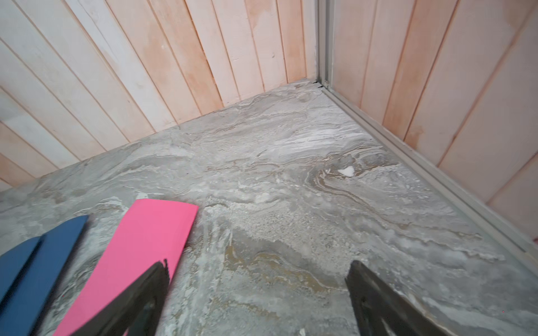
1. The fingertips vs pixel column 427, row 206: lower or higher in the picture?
Lower
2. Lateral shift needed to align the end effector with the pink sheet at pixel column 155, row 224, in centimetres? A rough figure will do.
Left 16 cm
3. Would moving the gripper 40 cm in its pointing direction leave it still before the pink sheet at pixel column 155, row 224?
No
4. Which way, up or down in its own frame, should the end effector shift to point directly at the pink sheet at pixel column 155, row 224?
Down
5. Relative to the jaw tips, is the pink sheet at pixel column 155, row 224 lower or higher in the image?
Higher
